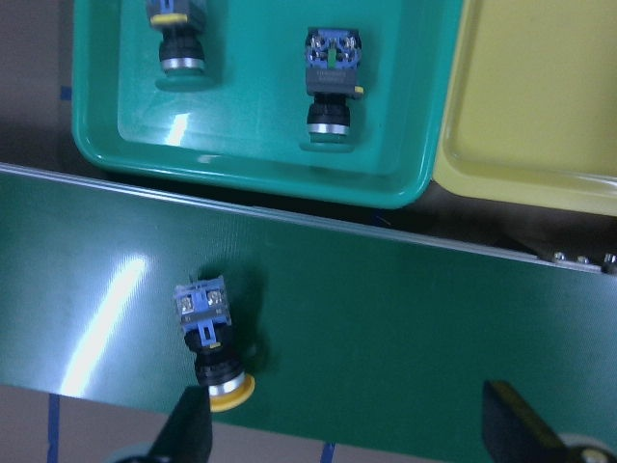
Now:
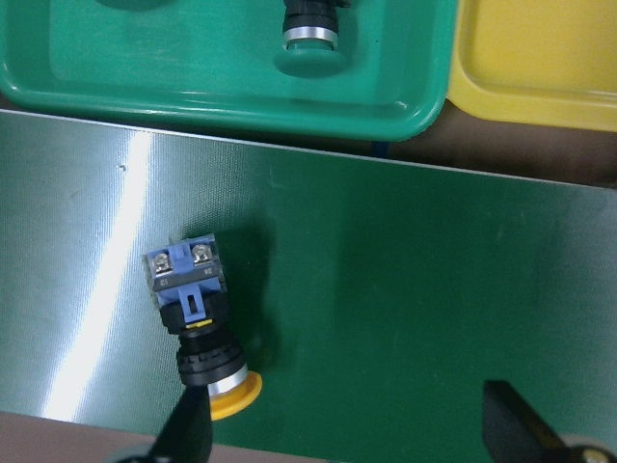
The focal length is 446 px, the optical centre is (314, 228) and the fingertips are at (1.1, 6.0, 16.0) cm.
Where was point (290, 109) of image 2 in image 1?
[306, 179]
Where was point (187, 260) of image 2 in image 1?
[204, 303]
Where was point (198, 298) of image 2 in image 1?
[211, 329]
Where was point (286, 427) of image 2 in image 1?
[273, 413]
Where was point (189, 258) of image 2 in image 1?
[205, 301]
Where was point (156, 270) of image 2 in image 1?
[182, 309]
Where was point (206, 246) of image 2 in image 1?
[218, 291]
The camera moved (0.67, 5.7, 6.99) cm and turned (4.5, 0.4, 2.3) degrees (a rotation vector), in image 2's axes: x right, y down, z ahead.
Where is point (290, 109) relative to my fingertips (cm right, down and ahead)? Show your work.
Match in image 1: (306, 179)
Lens distortion: small
Without the rotation = (306, 179) rotated by (-4.5, -0.4, -2.3) degrees = (302, 215)
Shift in y = 215 − 109 = 106 px
Pixels from centre = 215 − 228 = -13 px
Depth = (focal length × move down − pixels from centre × move ahead) ÷ shift = (446 × 5.7 − (-13) × 6.99) ÷ 106 = (2542.2 − (-90.87)) ÷ 106 = 2633.07 ÷ 106 = 24.8 cm
Right of the camera = (x − centre x) × depth ÷ focal length = (290 − 314) × 24.8 ÷ 446 = -1.3 cm
Down from the camera = (y − centre y) × depth ÷ focal length = (109 − 228) × 24.8 ÷ 446 = -6.6 cm
From the fingertips = (right, down, depth) − fingertips = (-1.3, -6.6, 24.8) − (1.1, 6.0, 16.0) = (-2.4, -12.6, 8.8) cm
If I closed now, would that point be between the fingertips? no
